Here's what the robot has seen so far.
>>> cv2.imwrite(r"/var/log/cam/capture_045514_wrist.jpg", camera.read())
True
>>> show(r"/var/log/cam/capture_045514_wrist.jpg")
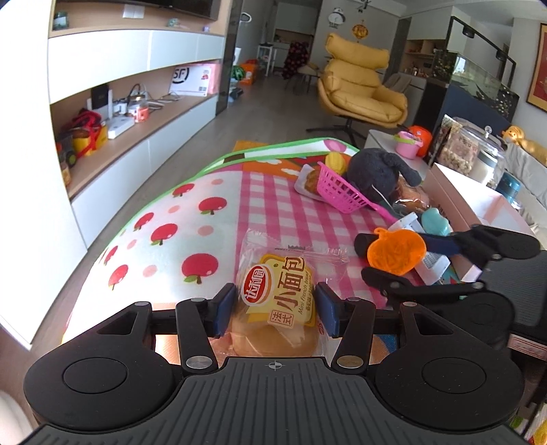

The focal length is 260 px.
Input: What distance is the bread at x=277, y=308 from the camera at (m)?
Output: 0.12 m.
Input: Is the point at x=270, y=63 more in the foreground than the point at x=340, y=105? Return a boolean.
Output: False
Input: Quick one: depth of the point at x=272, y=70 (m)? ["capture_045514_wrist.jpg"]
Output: Around 4.60 m.
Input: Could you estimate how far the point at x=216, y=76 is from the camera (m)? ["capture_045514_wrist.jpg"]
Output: It's roughly 1.78 m from the lens.
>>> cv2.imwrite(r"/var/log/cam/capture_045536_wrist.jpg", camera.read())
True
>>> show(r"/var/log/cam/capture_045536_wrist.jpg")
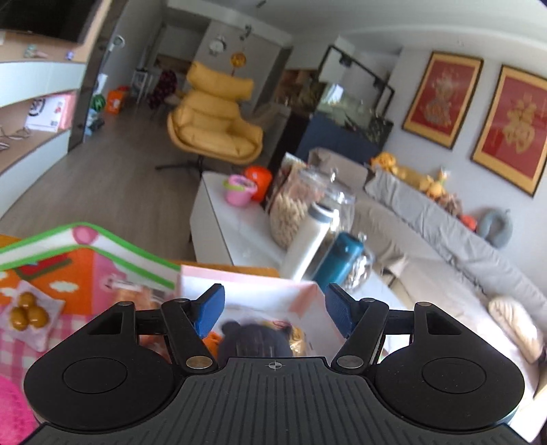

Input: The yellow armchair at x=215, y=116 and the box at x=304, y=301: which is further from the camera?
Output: The yellow armchair is further.
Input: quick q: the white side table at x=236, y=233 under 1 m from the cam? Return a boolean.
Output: True
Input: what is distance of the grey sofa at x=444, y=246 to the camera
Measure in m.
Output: Looks like 1.61 m.
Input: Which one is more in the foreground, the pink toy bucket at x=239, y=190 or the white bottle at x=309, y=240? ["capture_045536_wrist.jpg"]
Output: Pretty sure it's the white bottle.
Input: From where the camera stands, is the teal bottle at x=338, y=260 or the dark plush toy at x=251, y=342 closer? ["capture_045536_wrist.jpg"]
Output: Closer: the dark plush toy
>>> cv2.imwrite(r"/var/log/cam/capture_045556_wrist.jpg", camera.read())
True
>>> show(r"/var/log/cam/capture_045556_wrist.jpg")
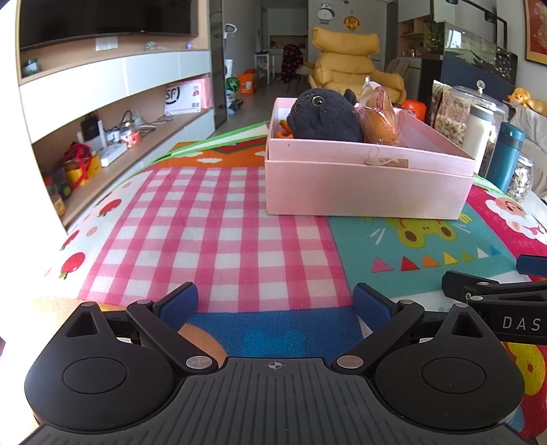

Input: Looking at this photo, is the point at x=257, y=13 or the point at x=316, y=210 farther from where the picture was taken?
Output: The point at x=257, y=13, it's more distant.
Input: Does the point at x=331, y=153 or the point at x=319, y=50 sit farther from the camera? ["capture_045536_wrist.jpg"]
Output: It's the point at x=319, y=50.
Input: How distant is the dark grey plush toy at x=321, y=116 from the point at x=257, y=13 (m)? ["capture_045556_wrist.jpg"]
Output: approx 6.04 m
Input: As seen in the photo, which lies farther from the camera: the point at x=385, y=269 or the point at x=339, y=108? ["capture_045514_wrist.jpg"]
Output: The point at x=339, y=108 is further.
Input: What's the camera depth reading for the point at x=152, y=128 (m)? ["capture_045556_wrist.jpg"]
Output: Approximately 1.41 m.
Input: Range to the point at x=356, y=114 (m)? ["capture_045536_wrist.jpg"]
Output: Its depth is about 2.35 m.
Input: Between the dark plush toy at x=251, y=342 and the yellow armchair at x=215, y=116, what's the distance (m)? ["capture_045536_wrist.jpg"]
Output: Roughly 2.23 m in a straight line.
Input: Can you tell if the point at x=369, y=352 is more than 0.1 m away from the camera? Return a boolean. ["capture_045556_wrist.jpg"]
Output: False
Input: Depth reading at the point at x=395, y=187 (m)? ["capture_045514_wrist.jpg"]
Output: It's roughly 0.30 m from the lens.
